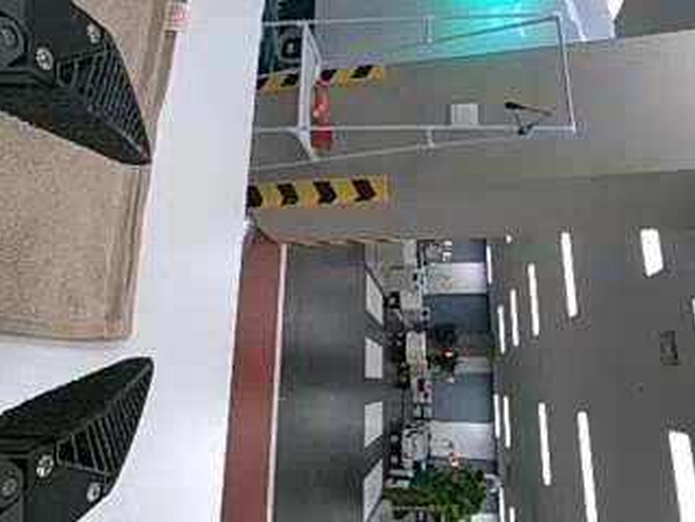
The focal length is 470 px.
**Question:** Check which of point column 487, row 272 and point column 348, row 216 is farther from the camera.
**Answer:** point column 487, row 272

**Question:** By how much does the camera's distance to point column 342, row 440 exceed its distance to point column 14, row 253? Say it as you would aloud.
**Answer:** four hundred seventy-five centimetres

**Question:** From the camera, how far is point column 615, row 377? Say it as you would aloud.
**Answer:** four hundred seventy-one centimetres

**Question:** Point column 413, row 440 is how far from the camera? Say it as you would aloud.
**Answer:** nine hundred three centimetres

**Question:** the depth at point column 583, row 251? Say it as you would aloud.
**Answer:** five hundred sixty-six centimetres

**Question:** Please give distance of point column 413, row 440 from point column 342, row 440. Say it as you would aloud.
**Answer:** four hundred fifty-one centimetres

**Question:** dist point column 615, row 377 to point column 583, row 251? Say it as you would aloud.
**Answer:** one hundred fifty-nine centimetres

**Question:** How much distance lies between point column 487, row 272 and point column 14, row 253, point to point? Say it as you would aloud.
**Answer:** one thousand three hundred thirty-eight centimetres

